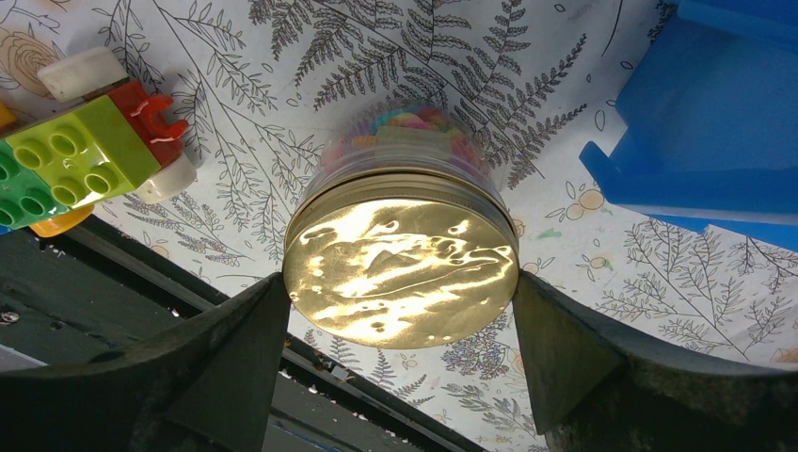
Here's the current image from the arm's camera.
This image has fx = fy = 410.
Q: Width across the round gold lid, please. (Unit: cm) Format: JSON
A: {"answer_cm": 7.7}
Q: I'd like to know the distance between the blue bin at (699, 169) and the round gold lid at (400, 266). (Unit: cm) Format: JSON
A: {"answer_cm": 9.0}
